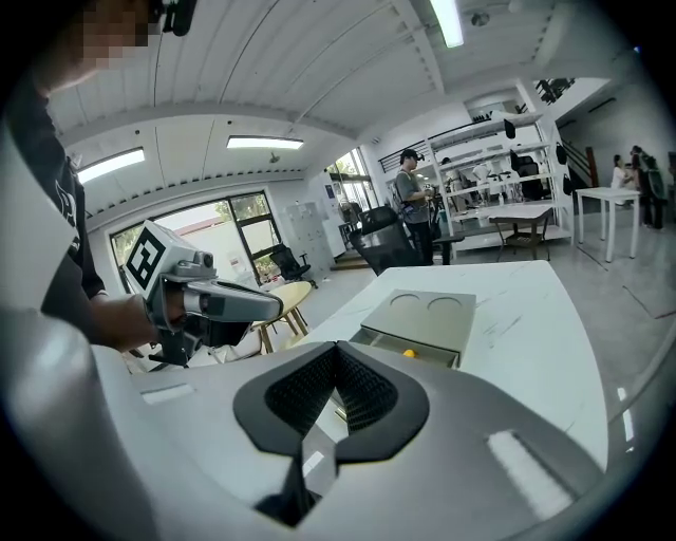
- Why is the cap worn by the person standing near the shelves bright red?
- The cap worn by that person is not bright red but dark.
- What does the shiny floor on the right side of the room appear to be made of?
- The floor appears to be made of smooth, polished concrete or a similar coated material.
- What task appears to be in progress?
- Handling a container on a table with hand-held grippers
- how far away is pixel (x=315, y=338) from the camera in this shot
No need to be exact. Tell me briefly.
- 0.5 m from the camera.
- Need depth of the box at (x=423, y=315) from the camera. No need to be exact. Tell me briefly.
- 0.3 m from the camera.
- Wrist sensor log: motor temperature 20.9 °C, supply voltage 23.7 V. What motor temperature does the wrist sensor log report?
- 20.9 °C
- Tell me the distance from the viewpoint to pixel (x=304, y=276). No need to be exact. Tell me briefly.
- 3.6 m, roughly.
